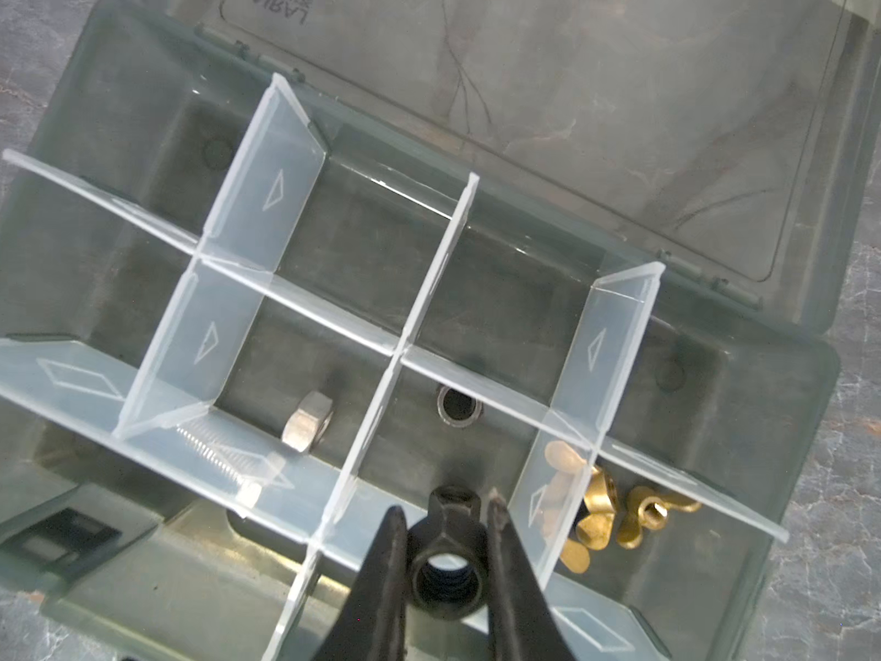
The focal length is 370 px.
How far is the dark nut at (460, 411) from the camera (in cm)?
16.4
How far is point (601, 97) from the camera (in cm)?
18.5
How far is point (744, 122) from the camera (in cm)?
18.6
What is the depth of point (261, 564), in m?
0.18
